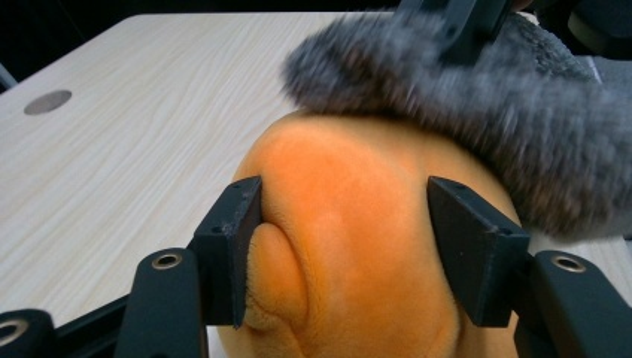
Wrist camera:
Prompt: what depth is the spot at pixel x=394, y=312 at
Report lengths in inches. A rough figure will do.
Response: Depth: 3 inches.

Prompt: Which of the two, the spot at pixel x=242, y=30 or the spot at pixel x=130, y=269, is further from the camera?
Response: The more distant is the spot at pixel x=242, y=30.

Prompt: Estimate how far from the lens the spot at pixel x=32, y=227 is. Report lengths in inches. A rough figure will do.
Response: The spot at pixel x=32, y=227 sits about 9 inches away.

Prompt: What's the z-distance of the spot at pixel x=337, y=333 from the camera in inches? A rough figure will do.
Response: The depth is 3 inches.

